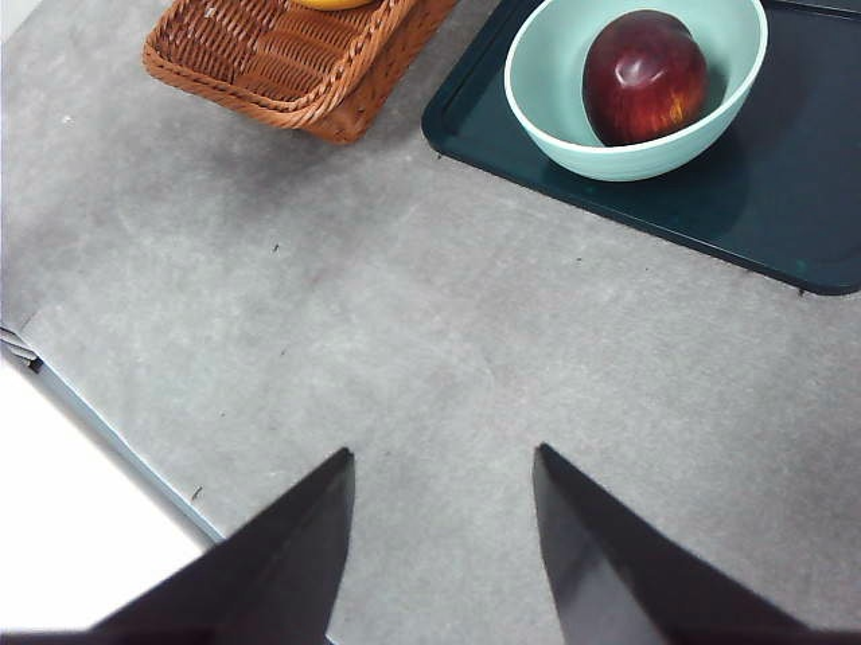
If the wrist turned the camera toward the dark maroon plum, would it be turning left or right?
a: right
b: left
a
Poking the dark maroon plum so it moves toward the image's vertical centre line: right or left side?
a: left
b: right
b
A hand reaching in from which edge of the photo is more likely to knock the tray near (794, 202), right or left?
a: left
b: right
b
